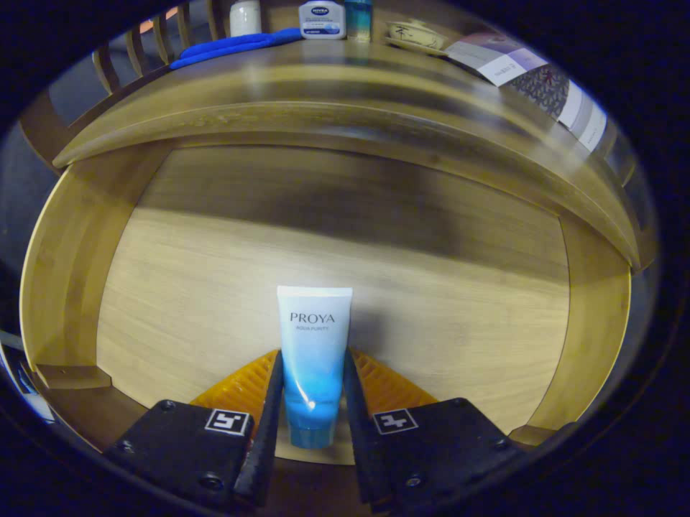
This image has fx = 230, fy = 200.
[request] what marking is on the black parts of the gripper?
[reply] square black-and-white fiducial tags
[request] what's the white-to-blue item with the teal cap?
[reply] a PROYA squeeze tube
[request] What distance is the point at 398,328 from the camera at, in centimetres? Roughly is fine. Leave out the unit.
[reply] 15
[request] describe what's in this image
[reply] A gripper's two jaws are around a white and blue PROYA tube in an open wooden drawer, with bottles and other items on the surface above.
